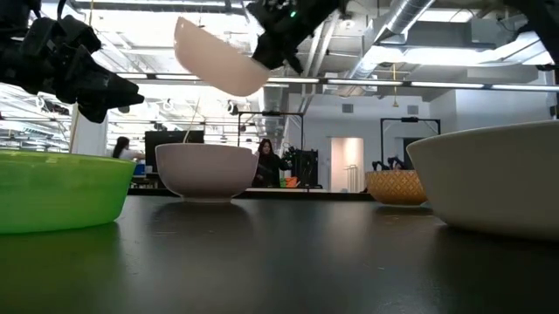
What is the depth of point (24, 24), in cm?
38.1
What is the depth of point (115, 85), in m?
0.386
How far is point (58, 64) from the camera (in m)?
0.355
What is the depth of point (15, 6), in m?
0.369
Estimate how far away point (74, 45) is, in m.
0.398
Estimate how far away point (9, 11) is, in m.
0.365
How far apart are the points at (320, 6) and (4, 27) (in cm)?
45.8
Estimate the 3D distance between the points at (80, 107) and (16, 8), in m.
0.141
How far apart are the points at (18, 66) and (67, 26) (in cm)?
9.4
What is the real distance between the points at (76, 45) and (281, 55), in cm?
32.9
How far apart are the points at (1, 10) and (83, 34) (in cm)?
8.7
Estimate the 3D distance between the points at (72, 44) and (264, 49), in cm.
29.7
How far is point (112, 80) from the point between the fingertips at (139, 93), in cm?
3.9
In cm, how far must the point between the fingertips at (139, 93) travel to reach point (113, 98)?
4.2
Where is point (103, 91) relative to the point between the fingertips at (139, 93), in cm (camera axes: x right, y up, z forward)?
-3.0, -0.4, -3.5
